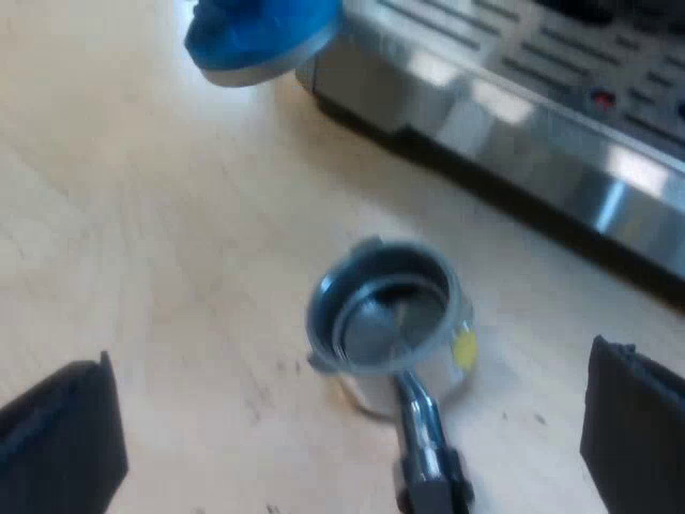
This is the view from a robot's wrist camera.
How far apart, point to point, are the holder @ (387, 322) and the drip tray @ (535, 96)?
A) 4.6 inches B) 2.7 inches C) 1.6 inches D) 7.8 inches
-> A)
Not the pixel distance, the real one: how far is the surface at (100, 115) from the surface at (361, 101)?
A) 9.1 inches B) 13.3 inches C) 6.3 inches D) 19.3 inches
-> C)
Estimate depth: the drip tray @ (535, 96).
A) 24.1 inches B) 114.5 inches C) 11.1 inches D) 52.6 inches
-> C)
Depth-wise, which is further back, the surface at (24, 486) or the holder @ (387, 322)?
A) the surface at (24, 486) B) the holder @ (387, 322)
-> B)
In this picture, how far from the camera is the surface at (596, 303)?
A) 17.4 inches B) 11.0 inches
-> B)
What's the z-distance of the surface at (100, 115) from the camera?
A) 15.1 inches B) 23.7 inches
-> A)
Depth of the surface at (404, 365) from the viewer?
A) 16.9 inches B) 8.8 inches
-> B)
